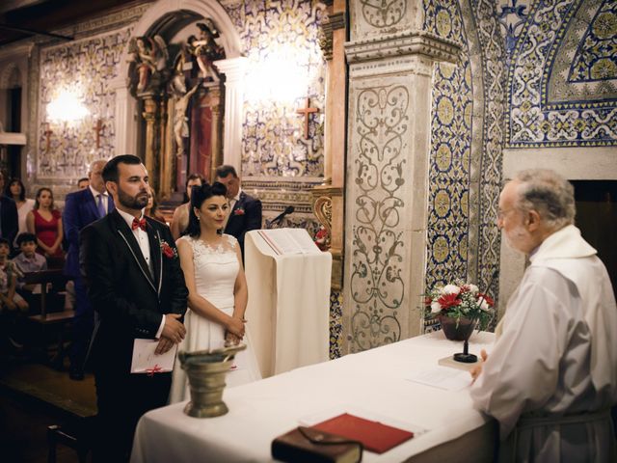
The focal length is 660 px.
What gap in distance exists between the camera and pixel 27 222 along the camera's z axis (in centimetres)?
796

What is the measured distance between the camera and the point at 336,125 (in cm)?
518

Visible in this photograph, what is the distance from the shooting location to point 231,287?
4.17m

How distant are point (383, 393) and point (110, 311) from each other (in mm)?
1418

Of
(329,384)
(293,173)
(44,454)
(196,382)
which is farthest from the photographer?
(293,173)

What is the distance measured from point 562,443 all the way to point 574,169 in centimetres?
303

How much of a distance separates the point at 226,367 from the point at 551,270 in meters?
1.22

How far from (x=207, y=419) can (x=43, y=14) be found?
9.42 meters

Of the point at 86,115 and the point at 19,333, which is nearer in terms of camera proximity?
the point at 19,333

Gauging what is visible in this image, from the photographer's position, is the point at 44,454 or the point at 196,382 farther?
the point at 44,454

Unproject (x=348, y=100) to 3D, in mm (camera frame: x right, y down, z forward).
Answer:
(305, -995, 5027)

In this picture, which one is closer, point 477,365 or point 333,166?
point 477,365

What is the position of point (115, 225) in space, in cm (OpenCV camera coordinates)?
(-99, -3, 339)

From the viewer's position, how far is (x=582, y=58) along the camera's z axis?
195 inches

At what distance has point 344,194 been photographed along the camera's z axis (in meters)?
4.97

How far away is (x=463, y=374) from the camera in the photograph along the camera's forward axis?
117 inches

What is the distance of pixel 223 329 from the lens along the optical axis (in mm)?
4047

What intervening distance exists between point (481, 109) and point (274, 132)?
2.67 meters

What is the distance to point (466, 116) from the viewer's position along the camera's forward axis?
4926 mm

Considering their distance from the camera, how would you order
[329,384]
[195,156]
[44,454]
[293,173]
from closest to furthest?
[329,384] < [44,454] < [293,173] < [195,156]

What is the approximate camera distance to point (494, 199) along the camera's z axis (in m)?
5.38

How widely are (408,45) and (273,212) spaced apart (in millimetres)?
3102

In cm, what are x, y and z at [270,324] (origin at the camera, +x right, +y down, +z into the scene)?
(-25, 61, 431)
